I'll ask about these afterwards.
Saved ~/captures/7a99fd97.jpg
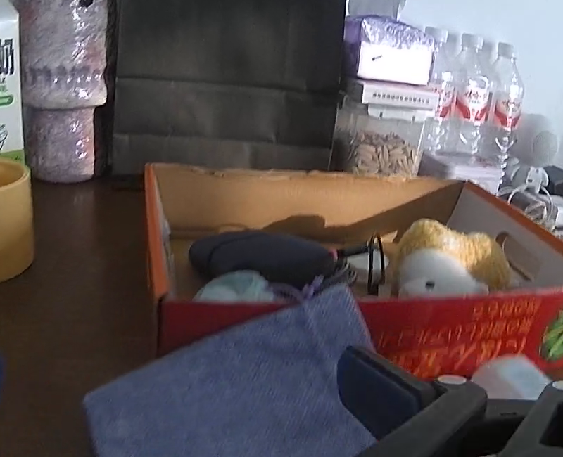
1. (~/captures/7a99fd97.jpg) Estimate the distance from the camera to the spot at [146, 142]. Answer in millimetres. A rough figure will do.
~577mm
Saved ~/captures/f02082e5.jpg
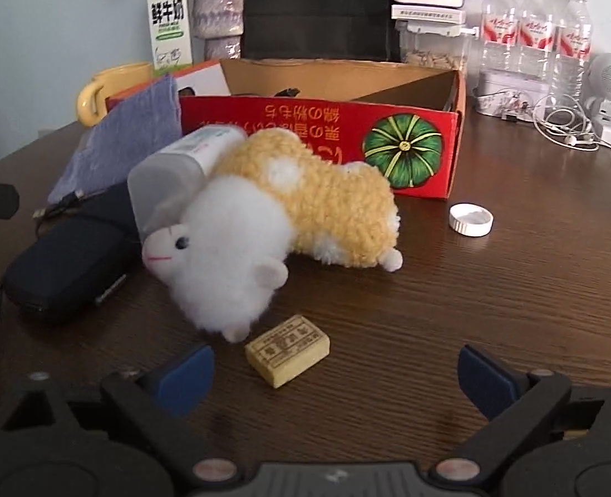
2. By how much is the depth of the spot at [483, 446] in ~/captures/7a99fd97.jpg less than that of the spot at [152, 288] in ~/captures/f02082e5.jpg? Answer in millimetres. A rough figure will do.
138mm
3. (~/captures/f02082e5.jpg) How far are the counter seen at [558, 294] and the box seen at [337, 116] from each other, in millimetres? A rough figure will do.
~195mm
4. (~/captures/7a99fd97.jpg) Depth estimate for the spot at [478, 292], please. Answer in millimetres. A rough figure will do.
~354mm
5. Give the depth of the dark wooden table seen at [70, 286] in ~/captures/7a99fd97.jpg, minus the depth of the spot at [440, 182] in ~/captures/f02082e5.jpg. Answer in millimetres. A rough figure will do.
78mm
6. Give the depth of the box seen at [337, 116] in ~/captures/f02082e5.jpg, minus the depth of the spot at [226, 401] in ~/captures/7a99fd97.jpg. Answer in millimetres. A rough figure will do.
60mm
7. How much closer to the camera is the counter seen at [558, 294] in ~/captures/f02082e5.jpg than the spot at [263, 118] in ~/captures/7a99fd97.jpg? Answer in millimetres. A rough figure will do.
384mm
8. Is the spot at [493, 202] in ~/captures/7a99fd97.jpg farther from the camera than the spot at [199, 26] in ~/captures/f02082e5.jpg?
no
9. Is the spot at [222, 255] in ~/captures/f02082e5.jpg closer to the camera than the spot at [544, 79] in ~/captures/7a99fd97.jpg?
yes
